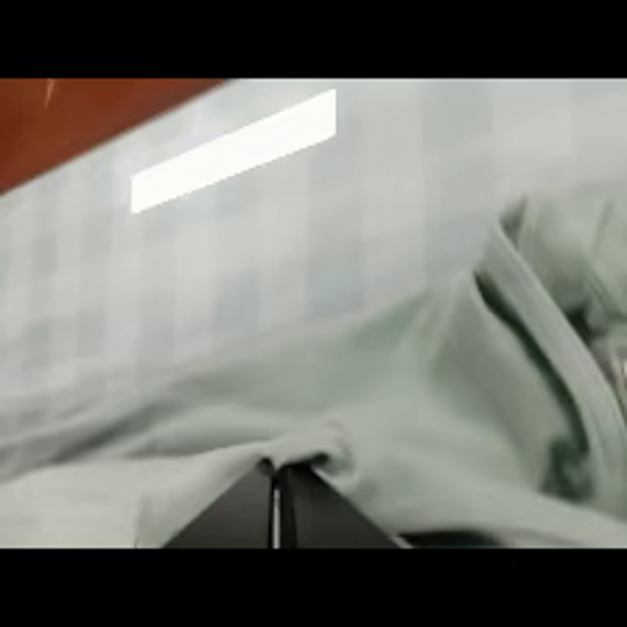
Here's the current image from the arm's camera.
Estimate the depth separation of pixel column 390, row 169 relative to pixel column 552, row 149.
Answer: It's 5 centimetres deeper.
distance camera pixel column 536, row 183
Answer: 31 centimetres from the camera.
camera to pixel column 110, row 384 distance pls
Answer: The depth is 49 centimetres.
